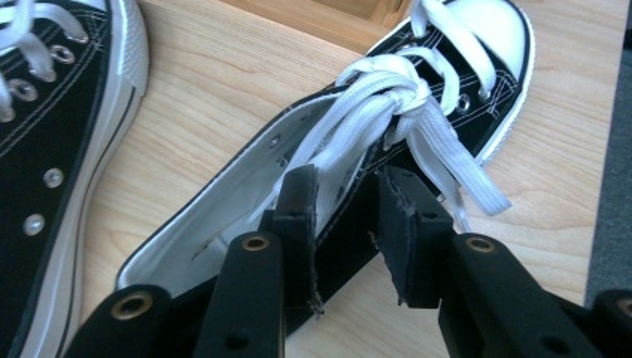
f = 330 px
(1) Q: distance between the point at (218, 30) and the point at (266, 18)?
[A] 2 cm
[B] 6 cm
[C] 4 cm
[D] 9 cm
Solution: [C]
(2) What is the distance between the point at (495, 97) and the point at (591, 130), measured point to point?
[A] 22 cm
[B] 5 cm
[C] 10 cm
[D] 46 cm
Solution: [C]
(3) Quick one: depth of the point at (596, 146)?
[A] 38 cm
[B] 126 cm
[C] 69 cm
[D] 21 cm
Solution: [D]
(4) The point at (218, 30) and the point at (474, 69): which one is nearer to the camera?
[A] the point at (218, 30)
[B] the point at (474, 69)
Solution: [B]
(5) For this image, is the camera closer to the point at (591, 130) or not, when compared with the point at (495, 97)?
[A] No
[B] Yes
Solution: [A]
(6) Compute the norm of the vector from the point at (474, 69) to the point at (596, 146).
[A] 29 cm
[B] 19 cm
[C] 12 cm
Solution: [C]
